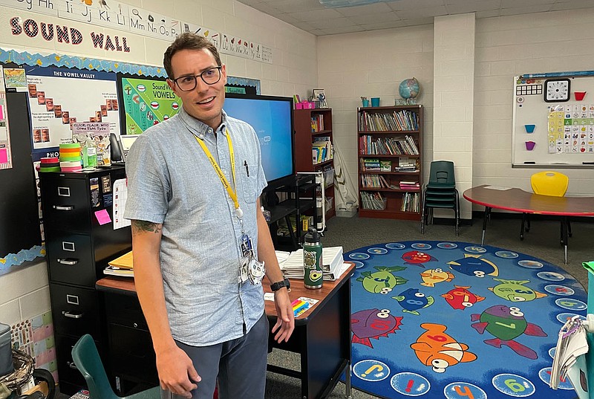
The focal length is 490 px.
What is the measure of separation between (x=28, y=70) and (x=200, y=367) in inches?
83.9

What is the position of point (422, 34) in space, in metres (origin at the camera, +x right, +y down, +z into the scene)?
(1.70, -2.24, 6.60)

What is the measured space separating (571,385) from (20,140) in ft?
10.4

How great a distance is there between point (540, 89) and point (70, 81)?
18.2 feet

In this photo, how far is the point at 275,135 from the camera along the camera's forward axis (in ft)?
14.4

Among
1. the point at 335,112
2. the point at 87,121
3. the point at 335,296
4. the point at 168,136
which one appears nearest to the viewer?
the point at 168,136

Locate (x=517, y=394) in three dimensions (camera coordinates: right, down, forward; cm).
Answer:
(117, 103, 257)

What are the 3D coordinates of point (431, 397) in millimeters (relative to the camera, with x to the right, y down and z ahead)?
(714, 1050, 2570)

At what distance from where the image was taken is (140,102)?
11.7 ft

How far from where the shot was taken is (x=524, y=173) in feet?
21.0

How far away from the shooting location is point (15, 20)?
2613mm

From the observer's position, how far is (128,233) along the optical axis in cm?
267

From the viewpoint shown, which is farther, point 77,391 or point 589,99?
point 589,99

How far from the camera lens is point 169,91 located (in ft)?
12.8

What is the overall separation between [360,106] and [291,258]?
492 cm

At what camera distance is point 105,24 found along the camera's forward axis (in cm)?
326

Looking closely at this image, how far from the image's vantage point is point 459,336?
3260mm

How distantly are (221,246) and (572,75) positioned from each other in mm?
6100

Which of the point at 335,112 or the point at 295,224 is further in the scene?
the point at 335,112

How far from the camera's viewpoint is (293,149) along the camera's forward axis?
4793 millimetres

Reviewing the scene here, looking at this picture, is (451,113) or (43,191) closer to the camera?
(43,191)

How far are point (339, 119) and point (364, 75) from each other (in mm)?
728

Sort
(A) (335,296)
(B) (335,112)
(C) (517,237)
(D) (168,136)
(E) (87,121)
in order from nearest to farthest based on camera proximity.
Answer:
(D) (168,136) → (A) (335,296) → (E) (87,121) → (C) (517,237) → (B) (335,112)
